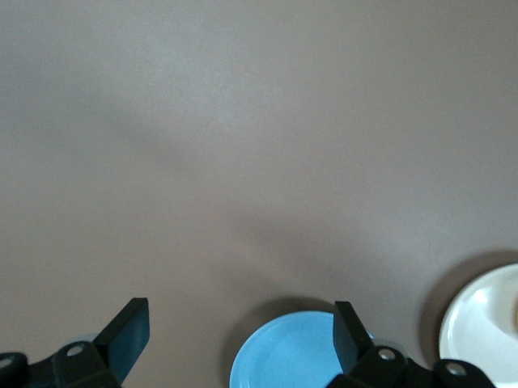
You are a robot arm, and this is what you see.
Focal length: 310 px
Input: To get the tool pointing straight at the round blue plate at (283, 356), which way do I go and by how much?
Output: Right: 3.8 centimeters / down: 16.0 centimeters.
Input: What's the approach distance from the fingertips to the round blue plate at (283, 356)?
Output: About 22.0 centimeters.
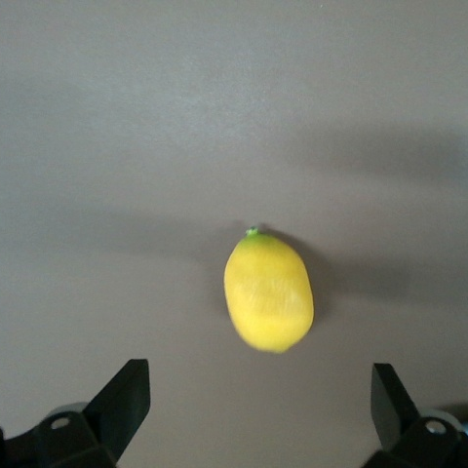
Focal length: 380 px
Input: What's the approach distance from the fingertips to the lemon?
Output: About 9.5 centimeters.
